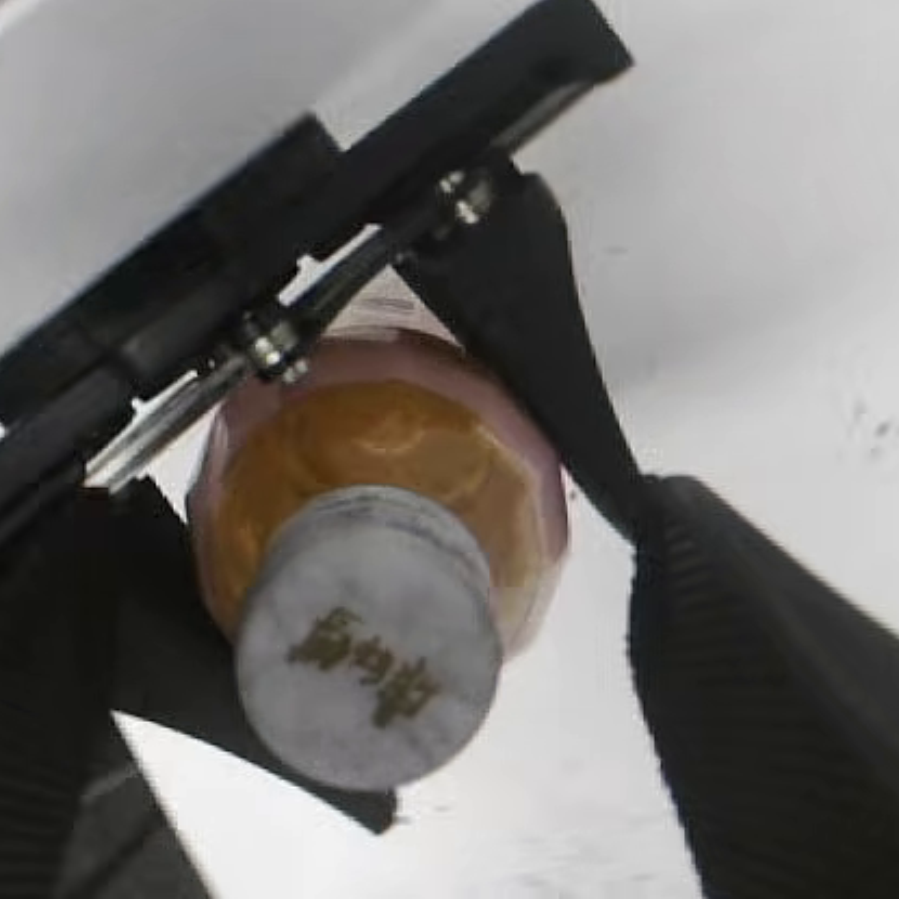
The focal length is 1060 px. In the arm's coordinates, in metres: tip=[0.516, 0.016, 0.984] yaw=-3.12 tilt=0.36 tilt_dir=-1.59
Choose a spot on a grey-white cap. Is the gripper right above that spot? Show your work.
Grey-white cap: pixel (369, 644)
Where the gripper would land: (380, 562)
Error right in the picture ≈ -0.001 m
Error up in the picture ≈ -0.007 m
Picture right, in the arm's axes = (cos(yaw), sin(yaw)) = (cos(-3.12), sin(-3.12)) = (-1.000, -0.022)
Picture up, in the arm's axes = (-sin(yaw), cos(yaw)) = (0.022, -1.000)
Move = error right × picture right + error up × picture up = -0.001 × (-1.000, -0.022) + (-0.007) × (0.022, -1.000) = (0.001, 0.007) m
Goal = tip + move = (0.516, 0.016) + (0.001, 0.007) = (0.517, 0.023) m
Distance to move = √(0.001² + 0.007²) = 0.007 m
Lined up (within 0.02 m)? 0.007 < 0.02, so yes
